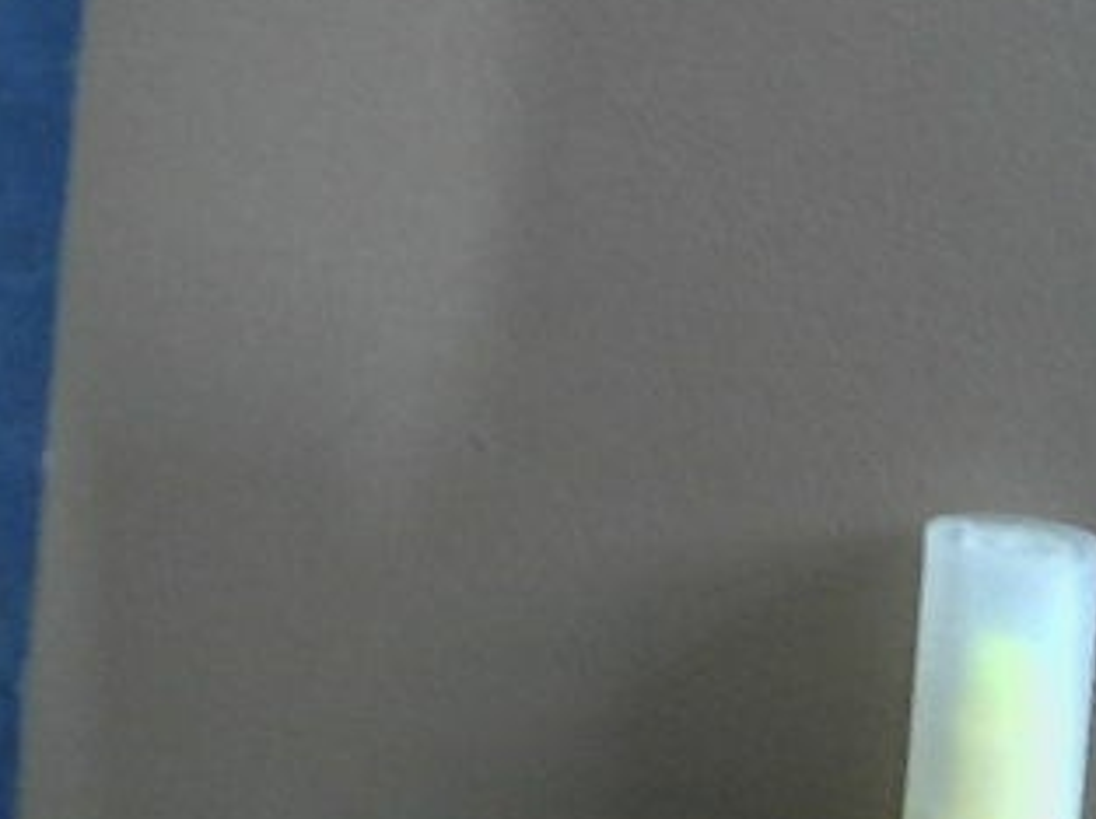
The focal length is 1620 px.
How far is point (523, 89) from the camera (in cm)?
14.8
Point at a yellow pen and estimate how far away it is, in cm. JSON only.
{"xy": [1013, 586], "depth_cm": 14.4}
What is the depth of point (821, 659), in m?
0.151
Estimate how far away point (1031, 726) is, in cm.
14.3
